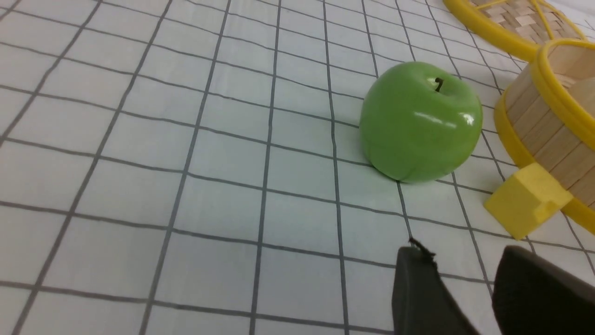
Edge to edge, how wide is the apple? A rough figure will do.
3 in
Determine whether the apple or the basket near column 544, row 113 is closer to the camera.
the apple
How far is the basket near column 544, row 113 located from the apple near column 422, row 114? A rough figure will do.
6 in
